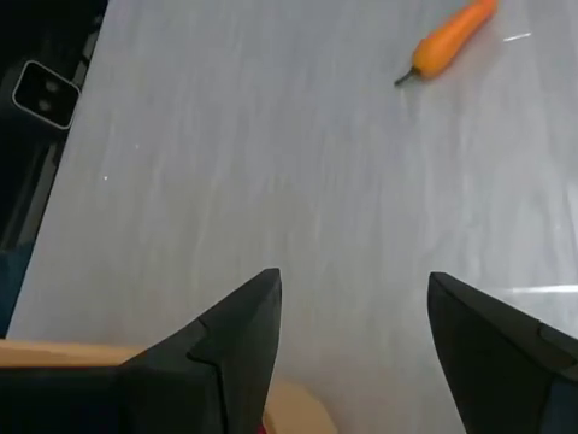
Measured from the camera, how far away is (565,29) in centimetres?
17.5

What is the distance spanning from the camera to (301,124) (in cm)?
22.8

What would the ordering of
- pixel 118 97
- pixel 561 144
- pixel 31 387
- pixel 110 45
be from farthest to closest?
pixel 110 45
pixel 118 97
pixel 561 144
pixel 31 387

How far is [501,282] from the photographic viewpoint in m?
0.15

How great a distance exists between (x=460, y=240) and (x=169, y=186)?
0.598 feet

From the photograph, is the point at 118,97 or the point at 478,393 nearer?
the point at 478,393

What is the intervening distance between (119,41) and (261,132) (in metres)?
0.20

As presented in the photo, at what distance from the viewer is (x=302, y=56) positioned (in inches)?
9.73

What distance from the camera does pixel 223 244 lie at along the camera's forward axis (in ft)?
0.74

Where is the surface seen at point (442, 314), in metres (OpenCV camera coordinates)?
(0.037, 0.024, 0.092)

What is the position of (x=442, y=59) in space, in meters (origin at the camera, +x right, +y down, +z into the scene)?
(0.077, -0.079, 0.191)

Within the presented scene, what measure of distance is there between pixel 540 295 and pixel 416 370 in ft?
0.19

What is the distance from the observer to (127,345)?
23.2 cm

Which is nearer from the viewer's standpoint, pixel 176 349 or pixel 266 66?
pixel 176 349

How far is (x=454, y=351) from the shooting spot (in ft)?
0.28

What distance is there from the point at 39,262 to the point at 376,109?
25.8cm

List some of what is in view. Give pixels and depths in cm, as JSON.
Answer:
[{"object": "stray chili", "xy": [453, 37], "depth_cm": 18.9}]

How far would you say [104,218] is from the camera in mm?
279
